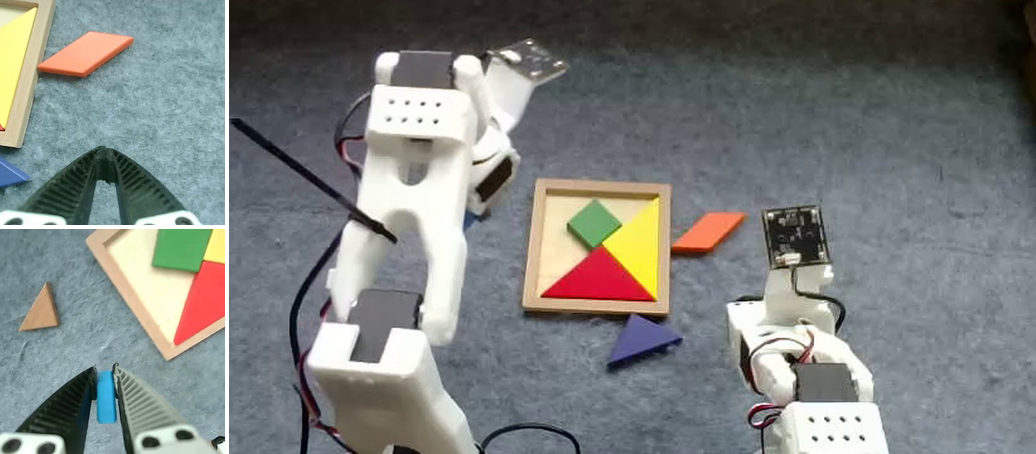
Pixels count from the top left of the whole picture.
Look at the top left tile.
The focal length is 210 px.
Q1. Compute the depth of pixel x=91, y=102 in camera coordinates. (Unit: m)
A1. 0.161 m.

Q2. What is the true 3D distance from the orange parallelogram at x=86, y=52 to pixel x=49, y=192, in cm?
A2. 10.6 cm.

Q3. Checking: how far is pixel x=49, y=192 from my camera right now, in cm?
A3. 8.7 cm.

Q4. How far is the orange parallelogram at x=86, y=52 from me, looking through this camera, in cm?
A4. 15.9 cm.

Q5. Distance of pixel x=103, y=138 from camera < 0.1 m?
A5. No.

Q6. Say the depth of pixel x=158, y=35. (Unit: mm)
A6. 173 mm.

